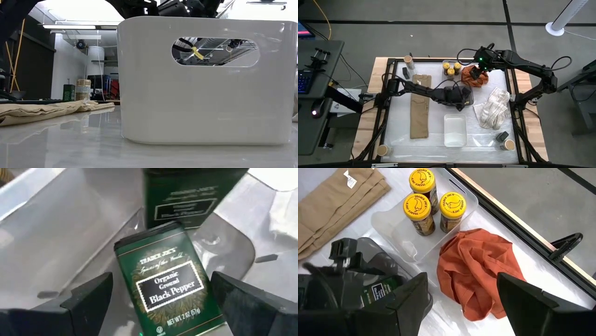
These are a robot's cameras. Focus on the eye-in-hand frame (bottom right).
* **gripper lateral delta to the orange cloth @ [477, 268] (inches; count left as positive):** -1.6
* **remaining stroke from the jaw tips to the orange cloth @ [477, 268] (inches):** 6.4
